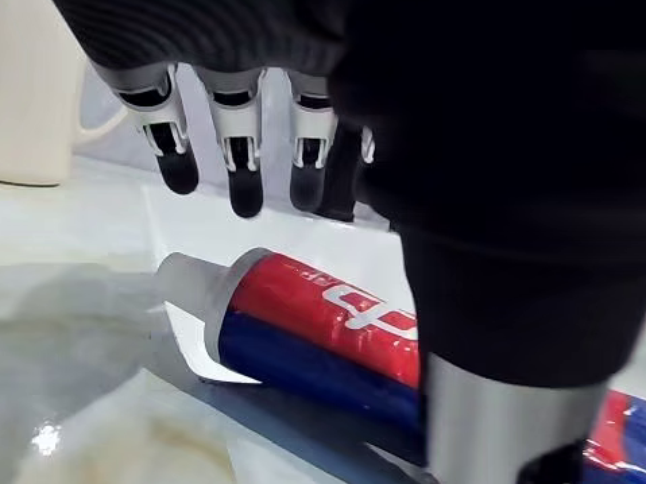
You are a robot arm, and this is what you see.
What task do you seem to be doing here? I seem to be reaching to pick up an item lying in front of my hand.
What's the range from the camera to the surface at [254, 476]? 11 cm
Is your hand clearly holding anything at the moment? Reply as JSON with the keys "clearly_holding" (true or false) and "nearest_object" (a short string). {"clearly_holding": false, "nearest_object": "red and blue tube"}
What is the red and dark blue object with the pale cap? A tube, probably of toothpaste
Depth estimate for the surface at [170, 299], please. 15 cm
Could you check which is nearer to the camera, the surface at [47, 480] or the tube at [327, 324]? the surface at [47, 480]
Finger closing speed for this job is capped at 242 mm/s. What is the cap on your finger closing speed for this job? My finger closing speed is capped at 242 mm/s.
